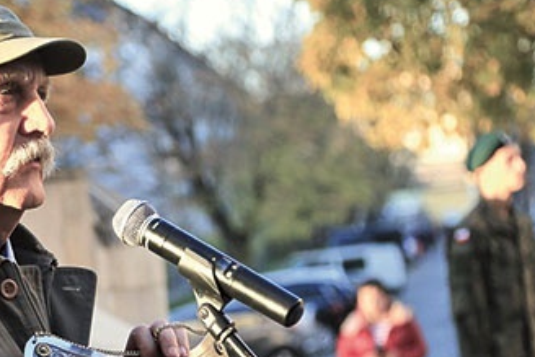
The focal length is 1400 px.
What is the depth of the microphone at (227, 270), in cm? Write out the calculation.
Opposite edges: (117, 210), (297, 323)
Real span across the view: about 34.6 cm
Span in pixels = sqrt((297 - 117)^2 + (323 - 210)^2) = 213 px
Depth = focal length * real span / span in pixels = 1400 * 34.6 / 213 = 227.4 cm
